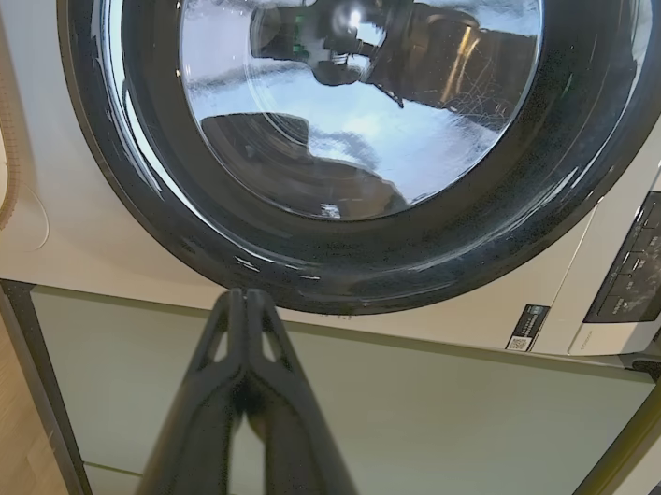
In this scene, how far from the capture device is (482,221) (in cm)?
44.2

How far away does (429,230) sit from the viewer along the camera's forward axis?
0.454 meters

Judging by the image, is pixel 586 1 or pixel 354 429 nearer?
pixel 586 1

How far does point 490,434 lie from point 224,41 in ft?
1.818

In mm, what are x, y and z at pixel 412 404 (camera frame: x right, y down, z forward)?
(100, 197, 599)

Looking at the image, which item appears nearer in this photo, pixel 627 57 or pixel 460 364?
pixel 627 57

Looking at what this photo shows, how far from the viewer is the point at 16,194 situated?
16.65 inches

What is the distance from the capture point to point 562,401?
1.866 ft

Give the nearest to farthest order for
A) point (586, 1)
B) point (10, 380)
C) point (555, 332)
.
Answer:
point (586, 1) < point (555, 332) < point (10, 380)

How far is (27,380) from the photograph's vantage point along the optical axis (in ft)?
2.305

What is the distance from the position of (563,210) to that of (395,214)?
140 millimetres

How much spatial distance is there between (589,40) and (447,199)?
163 mm

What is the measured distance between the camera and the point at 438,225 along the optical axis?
0.453 meters

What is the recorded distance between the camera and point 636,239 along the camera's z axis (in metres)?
0.468

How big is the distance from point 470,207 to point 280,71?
0.700ft

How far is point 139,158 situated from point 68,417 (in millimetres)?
563

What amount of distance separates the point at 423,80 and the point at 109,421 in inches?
26.72

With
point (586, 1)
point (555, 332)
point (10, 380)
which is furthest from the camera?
point (10, 380)

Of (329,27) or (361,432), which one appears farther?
(361,432)

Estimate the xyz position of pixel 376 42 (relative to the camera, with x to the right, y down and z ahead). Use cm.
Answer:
(3.9, -17.6, 40.0)

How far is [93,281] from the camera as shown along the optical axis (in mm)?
540

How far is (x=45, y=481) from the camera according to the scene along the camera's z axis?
0.794 m

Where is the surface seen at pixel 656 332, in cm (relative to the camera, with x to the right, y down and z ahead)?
(33.8, 8.9, 53.4)
